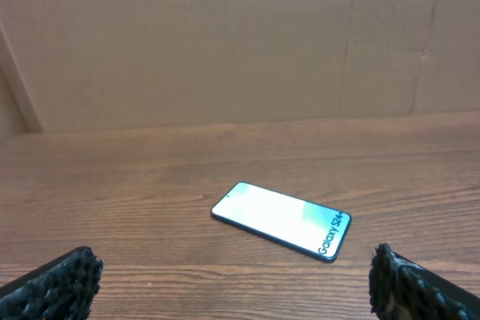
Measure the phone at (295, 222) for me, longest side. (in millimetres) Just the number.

156

